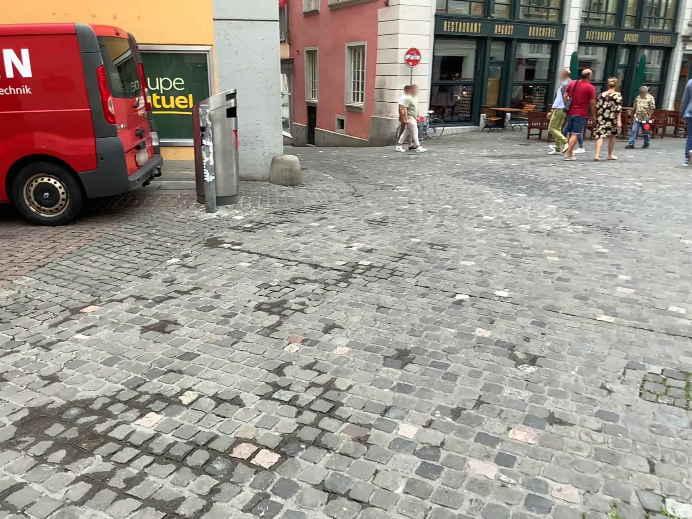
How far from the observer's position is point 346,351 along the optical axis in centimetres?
313

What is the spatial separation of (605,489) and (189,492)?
1.49 meters

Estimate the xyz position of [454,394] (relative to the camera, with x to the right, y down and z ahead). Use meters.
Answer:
(0.53, 0.63, 2.69)

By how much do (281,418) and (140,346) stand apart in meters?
1.12

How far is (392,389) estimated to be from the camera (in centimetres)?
275

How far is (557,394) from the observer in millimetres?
2682

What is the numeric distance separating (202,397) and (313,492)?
847mm

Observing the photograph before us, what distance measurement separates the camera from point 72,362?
9.86ft

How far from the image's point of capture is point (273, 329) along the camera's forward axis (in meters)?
3.41

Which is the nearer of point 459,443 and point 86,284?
point 459,443

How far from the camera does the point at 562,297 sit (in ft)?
12.7

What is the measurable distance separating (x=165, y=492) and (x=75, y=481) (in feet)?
1.16

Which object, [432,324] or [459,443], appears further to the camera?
[432,324]

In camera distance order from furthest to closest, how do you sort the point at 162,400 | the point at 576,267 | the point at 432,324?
the point at 576,267 → the point at 432,324 → the point at 162,400

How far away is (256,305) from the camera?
378cm

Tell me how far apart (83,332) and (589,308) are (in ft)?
10.2

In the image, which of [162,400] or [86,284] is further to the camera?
[86,284]

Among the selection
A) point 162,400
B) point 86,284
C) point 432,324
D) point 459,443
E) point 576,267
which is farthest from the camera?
point 576,267

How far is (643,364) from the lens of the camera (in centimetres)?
296

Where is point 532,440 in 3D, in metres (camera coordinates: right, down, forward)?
(0.79, 0.74, 2.35)

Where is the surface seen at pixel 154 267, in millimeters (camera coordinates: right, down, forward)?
(-1480, 62, 4566)

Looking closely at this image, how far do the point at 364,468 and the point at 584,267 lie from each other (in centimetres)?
300

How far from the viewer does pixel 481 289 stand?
13.3 feet
